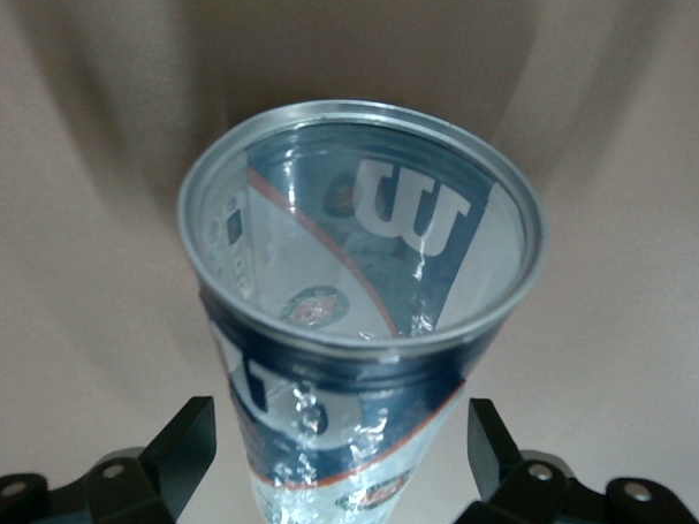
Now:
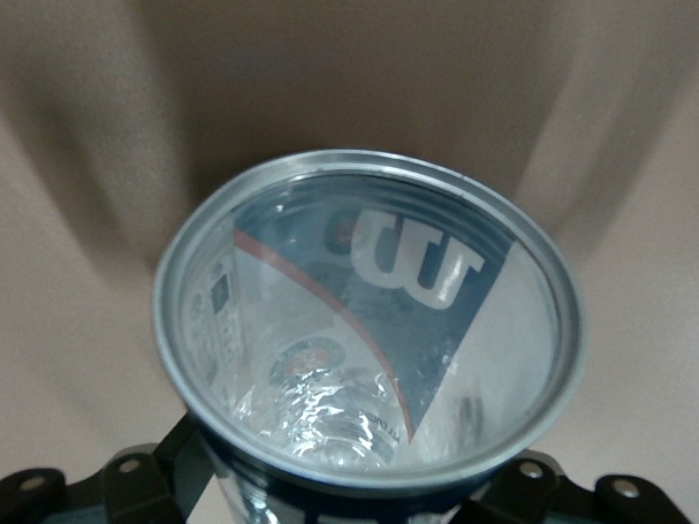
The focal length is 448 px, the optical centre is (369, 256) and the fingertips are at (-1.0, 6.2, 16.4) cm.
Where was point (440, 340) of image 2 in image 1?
[434, 287]
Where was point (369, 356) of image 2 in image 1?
[370, 306]
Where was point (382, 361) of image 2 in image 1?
[382, 310]
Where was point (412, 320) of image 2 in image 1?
[409, 269]
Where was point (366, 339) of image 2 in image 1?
[368, 288]
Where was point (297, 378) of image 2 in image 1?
[304, 325]
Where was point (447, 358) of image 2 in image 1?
[440, 304]
